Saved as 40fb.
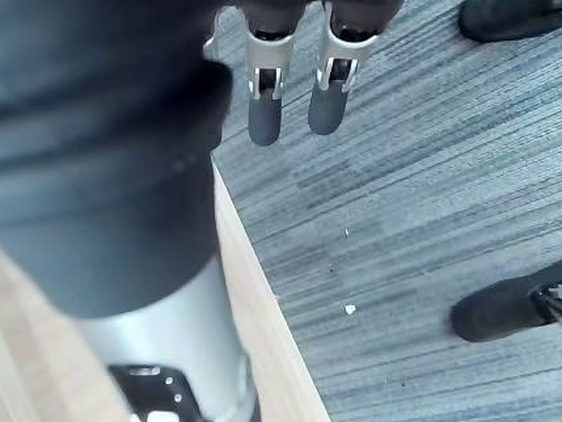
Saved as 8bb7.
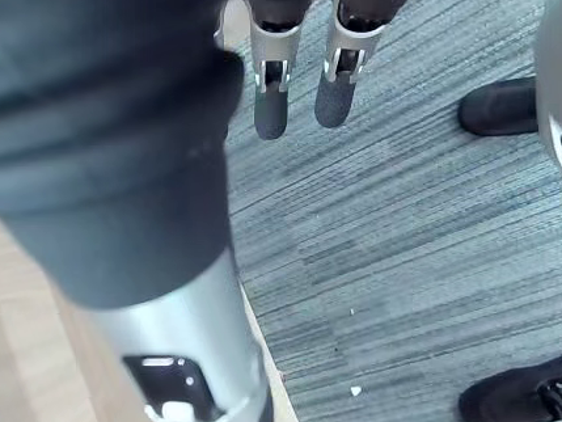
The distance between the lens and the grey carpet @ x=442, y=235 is 59 cm.
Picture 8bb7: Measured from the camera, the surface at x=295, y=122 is 65 cm away.
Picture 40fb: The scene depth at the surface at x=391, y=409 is 65 cm.
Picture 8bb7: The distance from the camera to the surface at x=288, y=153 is 65 cm.
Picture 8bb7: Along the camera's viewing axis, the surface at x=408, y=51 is 59 cm out.
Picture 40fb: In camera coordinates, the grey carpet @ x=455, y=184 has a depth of 58 cm.
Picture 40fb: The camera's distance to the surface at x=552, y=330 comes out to 57 cm.
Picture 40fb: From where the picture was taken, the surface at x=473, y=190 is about 58 cm away.
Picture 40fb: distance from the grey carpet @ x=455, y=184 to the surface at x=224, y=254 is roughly 36 cm
